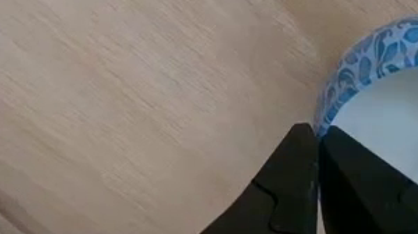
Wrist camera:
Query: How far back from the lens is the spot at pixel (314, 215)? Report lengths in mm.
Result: Approx. 65 mm
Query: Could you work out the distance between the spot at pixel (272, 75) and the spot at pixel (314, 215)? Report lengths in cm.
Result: Approx. 7.8 cm
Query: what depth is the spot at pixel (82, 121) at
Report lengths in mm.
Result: Approx. 173 mm
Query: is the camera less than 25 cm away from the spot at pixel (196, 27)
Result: Yes
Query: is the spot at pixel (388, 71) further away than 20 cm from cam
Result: No
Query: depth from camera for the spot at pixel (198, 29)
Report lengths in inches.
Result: Approx. 5.6 in
